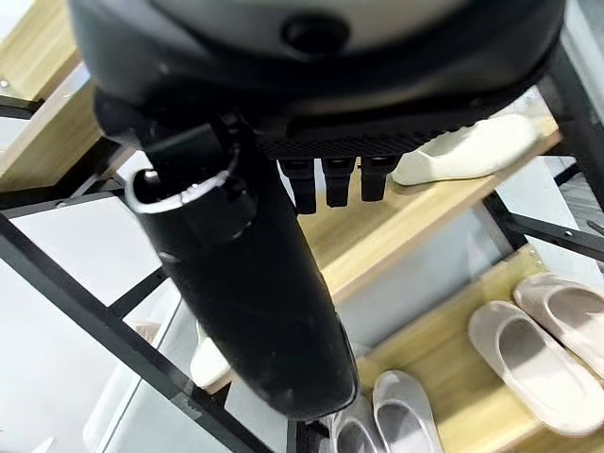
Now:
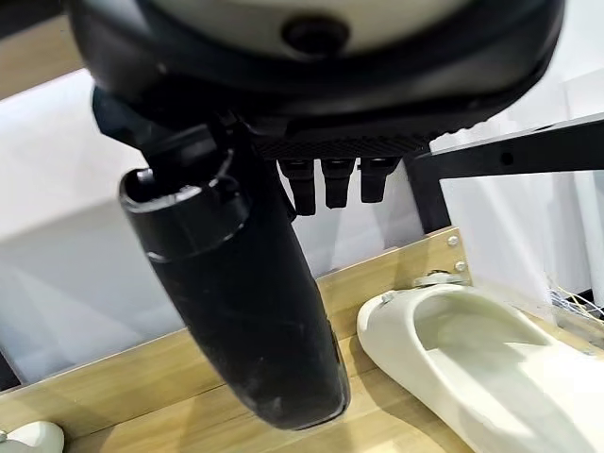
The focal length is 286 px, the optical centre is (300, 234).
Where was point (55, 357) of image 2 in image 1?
hidden
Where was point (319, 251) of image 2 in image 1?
hidden
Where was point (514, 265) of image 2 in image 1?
hidden
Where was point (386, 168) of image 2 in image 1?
on the gripper
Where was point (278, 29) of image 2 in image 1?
on the gripper
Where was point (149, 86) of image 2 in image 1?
on the gripper
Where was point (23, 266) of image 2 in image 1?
hidden
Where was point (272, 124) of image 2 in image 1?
on the gripper
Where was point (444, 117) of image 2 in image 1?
on the gripper
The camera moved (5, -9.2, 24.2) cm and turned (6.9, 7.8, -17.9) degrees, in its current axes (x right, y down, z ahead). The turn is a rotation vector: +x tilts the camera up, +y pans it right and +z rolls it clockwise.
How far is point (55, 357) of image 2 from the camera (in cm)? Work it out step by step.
Match in image 1: hidden, so can't triangulate
Depth by eye ≈ 34.0 cm
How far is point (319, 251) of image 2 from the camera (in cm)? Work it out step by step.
Match in image 1: hidden, so can't triangulate
Depth by eye ≈ 34.4 cm
